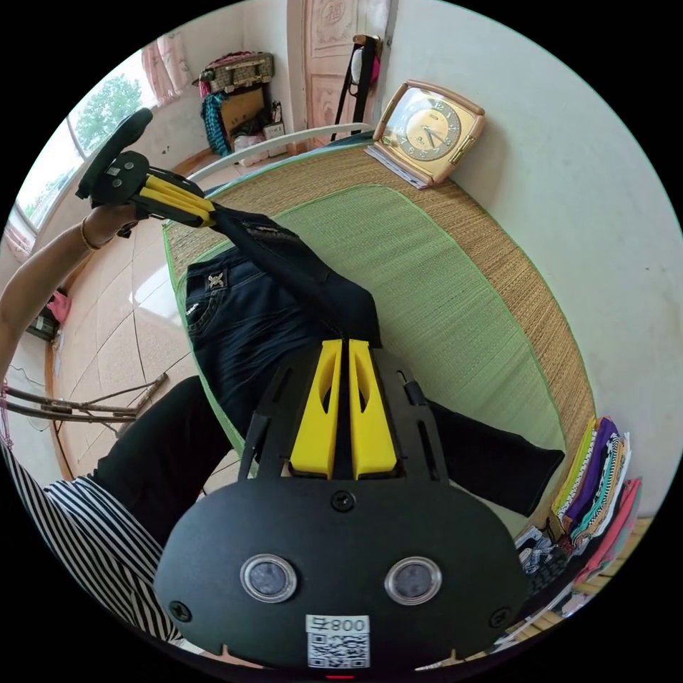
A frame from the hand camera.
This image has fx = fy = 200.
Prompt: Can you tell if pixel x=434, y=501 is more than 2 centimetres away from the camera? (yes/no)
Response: yes

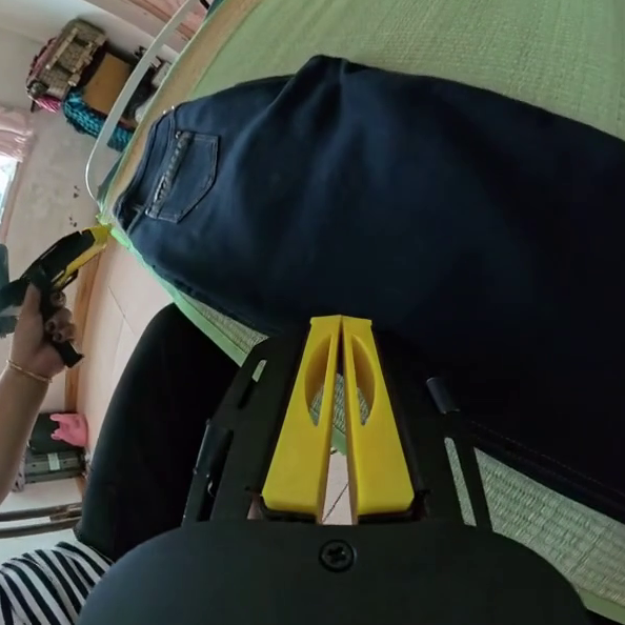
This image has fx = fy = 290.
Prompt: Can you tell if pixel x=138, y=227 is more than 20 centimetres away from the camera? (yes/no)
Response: yes

